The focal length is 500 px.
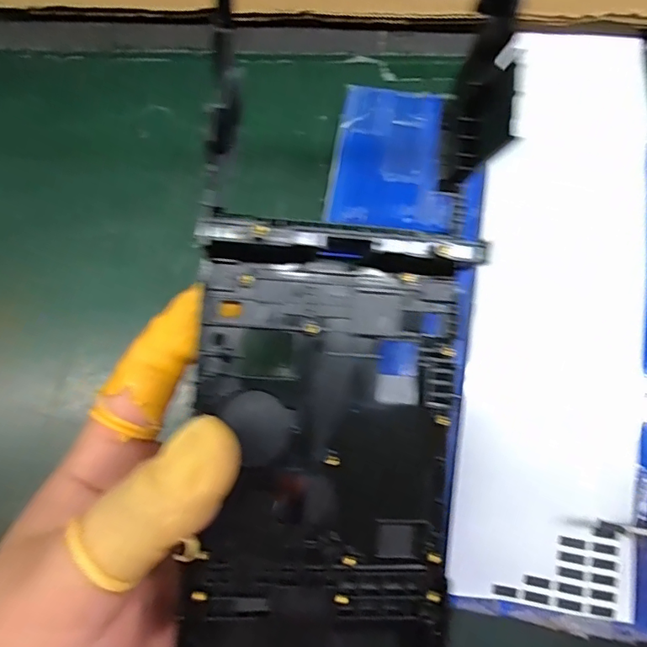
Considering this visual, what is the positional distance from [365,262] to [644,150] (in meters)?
0.15

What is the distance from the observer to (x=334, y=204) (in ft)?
0.70

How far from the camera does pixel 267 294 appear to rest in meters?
0.14

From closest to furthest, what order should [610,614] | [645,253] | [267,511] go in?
[267,511] < [610,614] < [645,253]

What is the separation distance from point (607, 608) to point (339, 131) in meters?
0.21

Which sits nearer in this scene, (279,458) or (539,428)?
(279,458)

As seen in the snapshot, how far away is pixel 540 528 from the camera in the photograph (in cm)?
18.8

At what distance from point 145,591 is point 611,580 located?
15.8 centimetres

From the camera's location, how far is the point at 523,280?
0.677 ft

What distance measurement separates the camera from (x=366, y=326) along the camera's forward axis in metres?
0.14

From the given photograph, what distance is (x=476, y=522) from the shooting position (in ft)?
0.62

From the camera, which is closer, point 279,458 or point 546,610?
point 279,458

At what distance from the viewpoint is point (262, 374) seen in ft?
0.46

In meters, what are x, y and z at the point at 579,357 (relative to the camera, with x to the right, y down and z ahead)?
(0.100, 0.013, 0.202)

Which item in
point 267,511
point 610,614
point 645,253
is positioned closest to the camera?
point 267,511

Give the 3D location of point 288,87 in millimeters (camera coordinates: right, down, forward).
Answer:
(-17, -108, 227)

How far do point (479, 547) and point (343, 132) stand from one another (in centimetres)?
17.4

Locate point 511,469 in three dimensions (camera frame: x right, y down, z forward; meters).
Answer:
(0.070, 0.055, 0.193)

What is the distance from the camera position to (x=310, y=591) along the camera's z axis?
13.9cm

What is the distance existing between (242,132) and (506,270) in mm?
123

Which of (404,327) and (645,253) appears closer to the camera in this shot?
(404,327)

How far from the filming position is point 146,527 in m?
0.11

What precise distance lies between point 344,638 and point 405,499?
4.2cm
